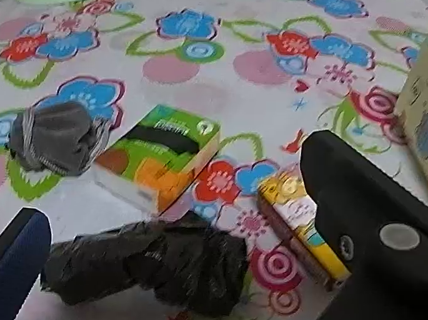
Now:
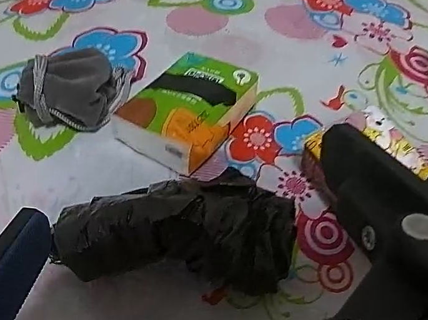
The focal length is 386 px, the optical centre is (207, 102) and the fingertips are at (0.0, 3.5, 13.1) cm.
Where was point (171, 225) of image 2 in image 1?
[138, 260]
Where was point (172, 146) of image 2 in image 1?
[143, 191]
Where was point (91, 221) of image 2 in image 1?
[74, 256]
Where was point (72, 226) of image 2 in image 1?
[59, 260]
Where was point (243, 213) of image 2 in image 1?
[199, 250]
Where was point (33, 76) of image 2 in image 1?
[22, 128]
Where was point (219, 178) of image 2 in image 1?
[181, 219]
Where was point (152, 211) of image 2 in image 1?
[123, 249]
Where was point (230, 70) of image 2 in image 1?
[195, 121]
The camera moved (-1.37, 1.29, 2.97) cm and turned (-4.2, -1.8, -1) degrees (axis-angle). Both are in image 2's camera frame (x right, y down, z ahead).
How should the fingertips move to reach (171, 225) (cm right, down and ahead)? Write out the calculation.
In image 1: (138, 260)
Lens distortion: too large to triangulate
Estimated depth: about 13.6 cm
Right of the camera: about -1.3 cm
Down from the camera: about 4.5 cm
Offset = (right, down, depth) - fingertips = (-1.3, 4.5, 13.6) - (0.0, 3.5, 13.1) = (-1.3, 1.0, 0.5) cm
Between the fingers? maybe
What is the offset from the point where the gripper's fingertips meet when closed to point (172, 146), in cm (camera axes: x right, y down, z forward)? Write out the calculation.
In image 1: (143, 191)
Lens distortion: too large to triangulate
Estimated depth: about 19.0 cm
Right of the camera = (x - centre x) * depth / focal length = (172 - 207) * 19.0 / 386 = -1.7 cm
Down from the camera = (y - centre y) * depth / focal length = (146 - 102) * 19.0 / 386 = 2.2 cm
Offset = (right, down, depth) - fingertips = (-1.7, 2.2, 19.0) - (0.0, 3.5, 13.1) = (-1.7, -1.3, 5.9) cm
Between the fingers? no
